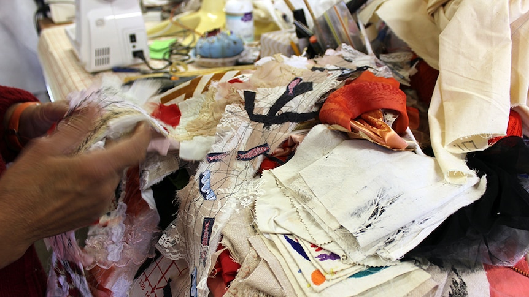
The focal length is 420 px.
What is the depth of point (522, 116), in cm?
47.4
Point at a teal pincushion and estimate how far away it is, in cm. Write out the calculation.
Pixel: (218, 45)
Opposite edges: (194, 46), (243, 43)
Apparent size = √((243 - 194)² + (46 - 43)²) = 49 px
Physical size ≈ 10.1 cm
Depth = focal length · physical size / apparent size = 420 · 10.1 / 49 = 86.6 cm
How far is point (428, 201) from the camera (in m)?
0.391
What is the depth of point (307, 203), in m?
0.421
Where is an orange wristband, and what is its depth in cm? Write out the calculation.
Pixel: (15, 125)
Opposite edges: (10, 146), (24, 102)
Apparent size = √((24 - 10)² + (146 - 102)²) = 46 px
Physical size ≈ 6.1 cm
Depth = focal length · physical size / apparent size = 420 · 6.1 / 46 = 55.7 cm
